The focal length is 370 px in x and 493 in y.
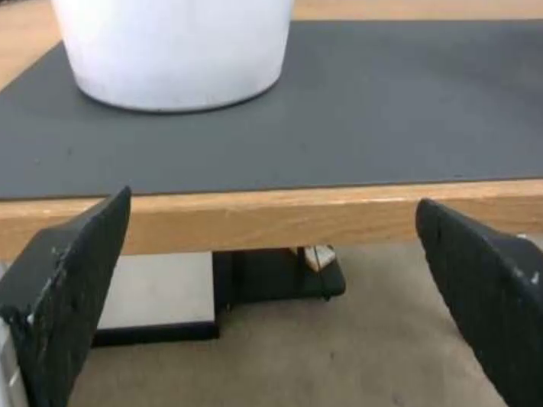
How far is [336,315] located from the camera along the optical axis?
1.248 meters

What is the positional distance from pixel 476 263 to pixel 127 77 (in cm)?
24.8

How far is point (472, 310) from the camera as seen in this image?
10.3cm

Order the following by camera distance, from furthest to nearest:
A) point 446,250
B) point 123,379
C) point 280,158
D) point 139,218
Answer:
point 123,379
point 280,158
point 139,218
point 446,250

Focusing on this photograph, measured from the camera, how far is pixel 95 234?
3.95 inches

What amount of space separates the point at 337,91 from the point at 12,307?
0.313 m

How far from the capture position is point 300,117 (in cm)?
30.0

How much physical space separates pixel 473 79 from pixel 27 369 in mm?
427

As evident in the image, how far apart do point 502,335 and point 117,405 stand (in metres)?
1.073

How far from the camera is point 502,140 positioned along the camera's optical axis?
0.289 metres

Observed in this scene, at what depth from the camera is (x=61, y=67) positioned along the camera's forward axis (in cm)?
36.6

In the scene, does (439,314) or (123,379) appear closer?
(123,379)

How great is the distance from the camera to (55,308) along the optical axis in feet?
0.265

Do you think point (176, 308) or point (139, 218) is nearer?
point (139, 218)

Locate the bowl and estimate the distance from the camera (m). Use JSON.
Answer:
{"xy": [171, 18], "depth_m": 0.249}

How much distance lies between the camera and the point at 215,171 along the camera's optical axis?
23.1 cm

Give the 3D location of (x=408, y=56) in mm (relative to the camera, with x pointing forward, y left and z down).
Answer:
(442, -158, -127)

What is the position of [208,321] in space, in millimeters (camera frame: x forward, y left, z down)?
(1135, 198, 276)
